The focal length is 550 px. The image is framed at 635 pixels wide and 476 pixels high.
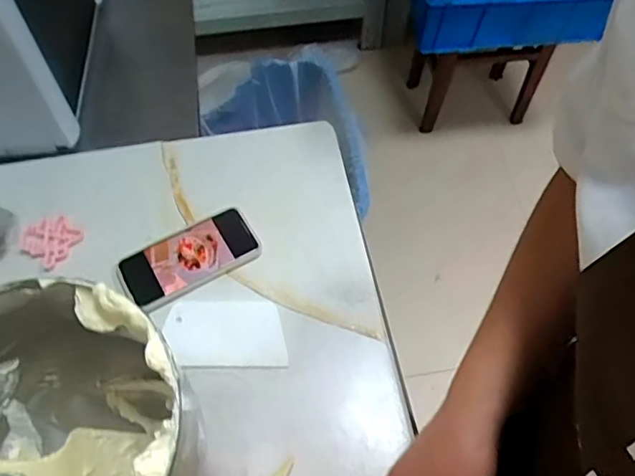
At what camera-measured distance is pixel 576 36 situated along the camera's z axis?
1.514 metres

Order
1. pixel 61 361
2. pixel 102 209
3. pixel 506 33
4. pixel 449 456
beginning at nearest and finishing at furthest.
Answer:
pixel 449 456
pixel 61 361
pixel 102 209
pixel 506 33

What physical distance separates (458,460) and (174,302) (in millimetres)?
352

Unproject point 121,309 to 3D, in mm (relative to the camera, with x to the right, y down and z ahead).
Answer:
(-144, 52, 405)

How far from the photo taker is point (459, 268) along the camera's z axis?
174.5 cm

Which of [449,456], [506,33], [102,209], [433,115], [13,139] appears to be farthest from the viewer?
[433,115]

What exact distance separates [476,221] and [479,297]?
247 millimetres

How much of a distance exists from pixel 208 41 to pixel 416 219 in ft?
2.723

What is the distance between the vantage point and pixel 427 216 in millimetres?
1747

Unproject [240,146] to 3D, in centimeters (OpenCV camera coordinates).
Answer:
(-10.8, -12.8, 77.2)

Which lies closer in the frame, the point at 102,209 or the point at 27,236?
the point at 27,236

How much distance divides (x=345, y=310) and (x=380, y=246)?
1.092m

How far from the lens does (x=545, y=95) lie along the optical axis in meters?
1.724

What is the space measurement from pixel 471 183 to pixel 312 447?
138.0 centimetres

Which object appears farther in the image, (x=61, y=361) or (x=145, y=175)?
(x=145, y=175)

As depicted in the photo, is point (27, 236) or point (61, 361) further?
point (27, 236)

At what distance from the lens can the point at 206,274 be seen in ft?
2.107

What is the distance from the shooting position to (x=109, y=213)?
2.525ft

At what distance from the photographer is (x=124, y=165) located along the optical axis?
0.721 m

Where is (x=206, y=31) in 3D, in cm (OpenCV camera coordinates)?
(-31.4, -58.2, 155.3)

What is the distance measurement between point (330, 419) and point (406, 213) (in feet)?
3.920

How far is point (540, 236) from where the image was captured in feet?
1.437

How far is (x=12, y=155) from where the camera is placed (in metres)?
0.715
